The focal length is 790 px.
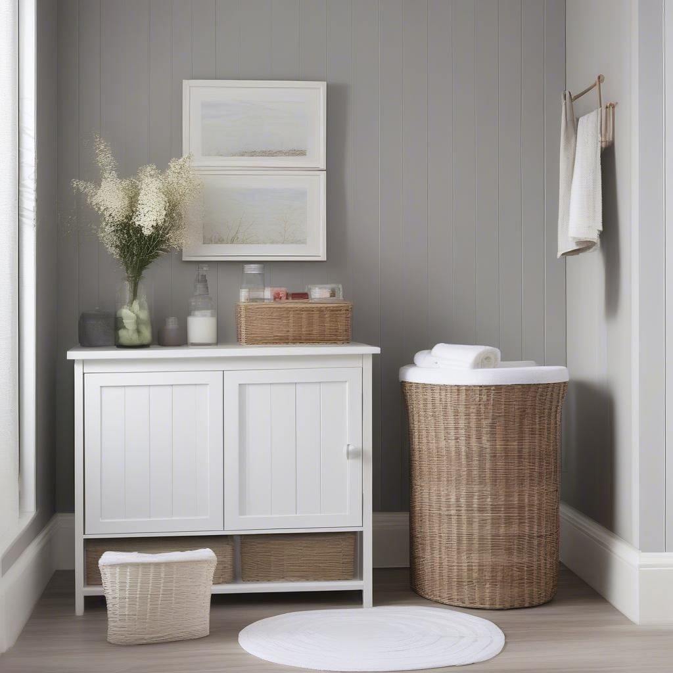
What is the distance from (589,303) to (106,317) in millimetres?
1624

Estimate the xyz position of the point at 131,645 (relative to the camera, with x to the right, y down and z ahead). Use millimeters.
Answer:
(-550, 830, 2133)

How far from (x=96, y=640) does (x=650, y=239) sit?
6.35 feet

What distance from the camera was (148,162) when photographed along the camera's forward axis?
2.80 meters

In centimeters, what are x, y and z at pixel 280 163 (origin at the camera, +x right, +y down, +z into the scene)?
(-20, -61, 281)

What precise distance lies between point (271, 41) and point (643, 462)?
6.19 ft

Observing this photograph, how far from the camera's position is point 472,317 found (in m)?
2.93

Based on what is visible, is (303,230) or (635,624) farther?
(303,230)

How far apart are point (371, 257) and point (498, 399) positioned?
804mm

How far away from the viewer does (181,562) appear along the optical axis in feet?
6.90

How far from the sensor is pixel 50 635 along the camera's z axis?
2.21m

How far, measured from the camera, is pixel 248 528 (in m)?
2.40

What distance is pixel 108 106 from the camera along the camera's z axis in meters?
2.79

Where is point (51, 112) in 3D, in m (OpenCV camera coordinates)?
(-0.97, -0.76, 2.70)

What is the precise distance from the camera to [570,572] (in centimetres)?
281

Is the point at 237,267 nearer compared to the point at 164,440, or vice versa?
the point at 164,440

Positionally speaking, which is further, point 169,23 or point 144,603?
point 169,23

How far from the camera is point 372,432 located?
9.09 feet

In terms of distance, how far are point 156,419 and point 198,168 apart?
0.94 meters

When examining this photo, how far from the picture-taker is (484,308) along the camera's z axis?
9.63 feet

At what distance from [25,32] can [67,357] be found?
1.02 metres
